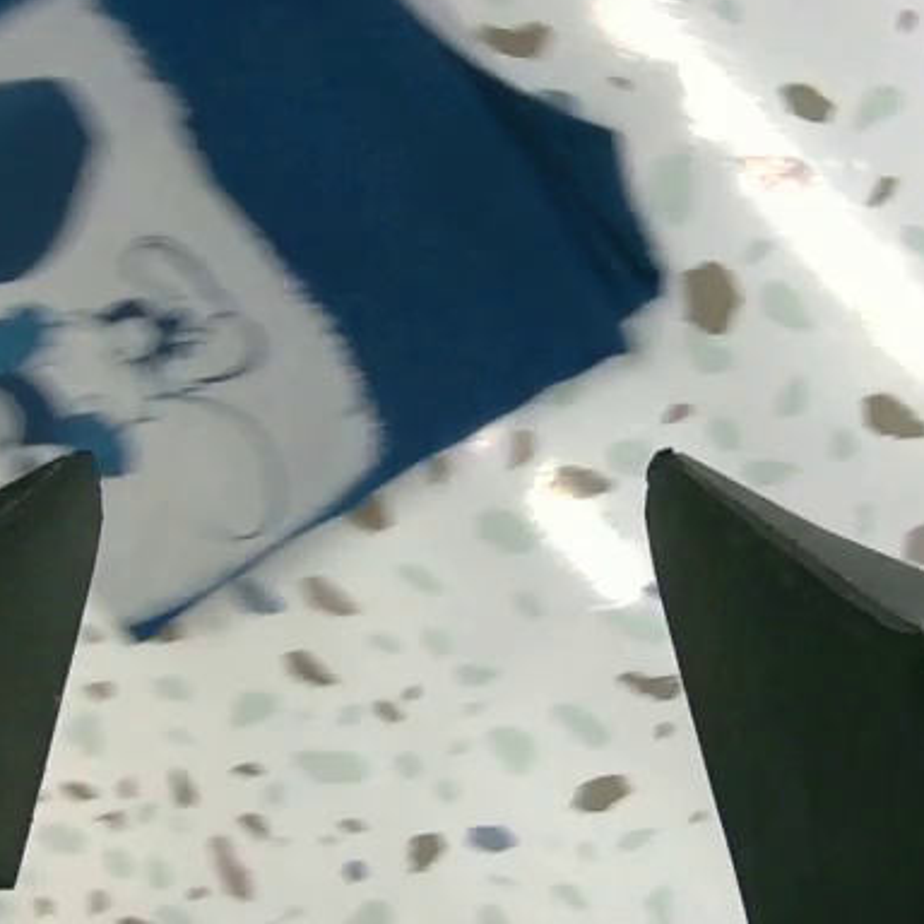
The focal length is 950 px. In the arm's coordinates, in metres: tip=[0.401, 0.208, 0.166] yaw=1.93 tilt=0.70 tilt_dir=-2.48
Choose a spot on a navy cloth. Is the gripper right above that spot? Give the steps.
Navy cloth: pixel (453, 220)
Spot straight below the gripper: (484, 332)
Offset right in the image ≈ -0.010 m
Offset up in the image ≈ 0.031 m
Image right, in the arm's axes = (cos(yaw), sin(yaw)) = (cos(1.93), sin(1.93)) = (-0.352, 0.936)
Image up, in the arm's axes = (-sin(yaw), cos(yaw)) = (-0.936, -0.352)
Move = offset right × image right + offset up × image up = -0.010 × (-0.352, 0.936) + 0.031 × (-0.936, -0.352) = (-0.025, -0.020) m
Target = tip + move = (0.401, 0.208) + (-0.025, -0.020) = (0.376, 0.188) m
Length of the move = √((-0.025)² + (-0.020)²) = 0.032 m
Lined up (within 0.02 m)? 0.032 ≥ 0.02, so no
